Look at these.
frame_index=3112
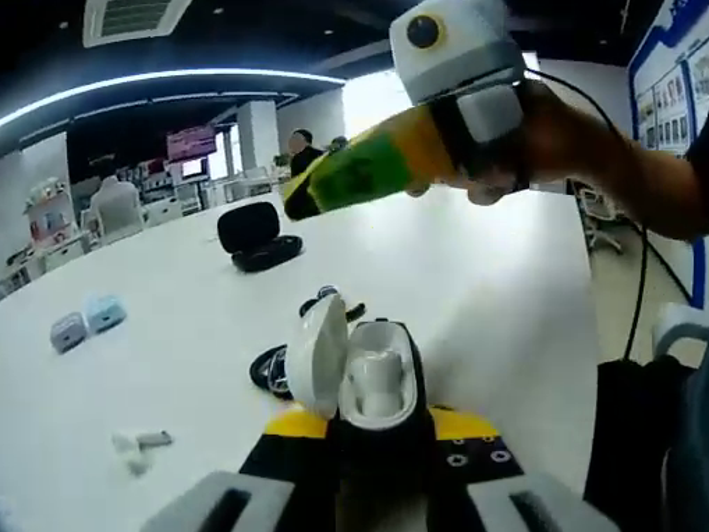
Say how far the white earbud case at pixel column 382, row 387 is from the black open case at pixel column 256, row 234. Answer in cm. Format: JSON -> {"value_cm": 31.7}
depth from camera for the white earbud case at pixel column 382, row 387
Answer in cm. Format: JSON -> {"value_cm": 8.4}
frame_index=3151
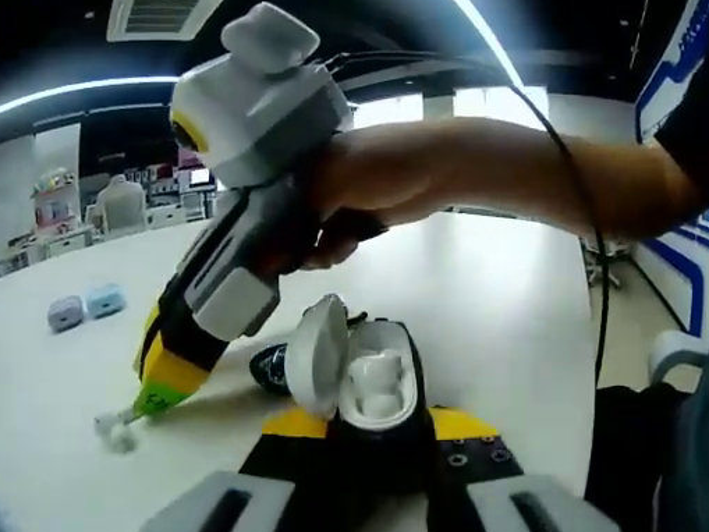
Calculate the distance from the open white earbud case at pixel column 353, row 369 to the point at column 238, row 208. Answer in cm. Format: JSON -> {"value_cm": 10.1}
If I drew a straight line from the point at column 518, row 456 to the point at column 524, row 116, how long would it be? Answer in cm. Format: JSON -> {"value_cm": 484.8}
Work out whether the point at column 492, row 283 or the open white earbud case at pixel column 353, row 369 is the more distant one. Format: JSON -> {"value": "point at column 492, row 283"}
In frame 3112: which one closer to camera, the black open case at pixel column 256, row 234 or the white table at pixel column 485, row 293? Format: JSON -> {"value": "white table"}
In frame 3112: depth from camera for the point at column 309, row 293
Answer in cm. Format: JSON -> {"value_cm": 25.6}
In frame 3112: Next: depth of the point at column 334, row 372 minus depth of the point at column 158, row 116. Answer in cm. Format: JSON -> {"value_cm": -417.8}
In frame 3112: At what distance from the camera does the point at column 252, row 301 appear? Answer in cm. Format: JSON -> {"value_cm": 25.0}
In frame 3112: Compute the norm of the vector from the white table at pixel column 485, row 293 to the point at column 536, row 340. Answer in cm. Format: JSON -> {"value_cm": 7.0}
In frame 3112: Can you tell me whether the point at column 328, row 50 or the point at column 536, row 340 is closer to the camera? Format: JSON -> {"value": "point at column 536, row 340"}
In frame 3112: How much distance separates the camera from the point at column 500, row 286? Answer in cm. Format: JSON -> {"value_cm": 22.5}
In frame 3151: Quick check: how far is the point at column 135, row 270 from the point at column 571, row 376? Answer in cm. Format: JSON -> {"value_cm": 54.0}
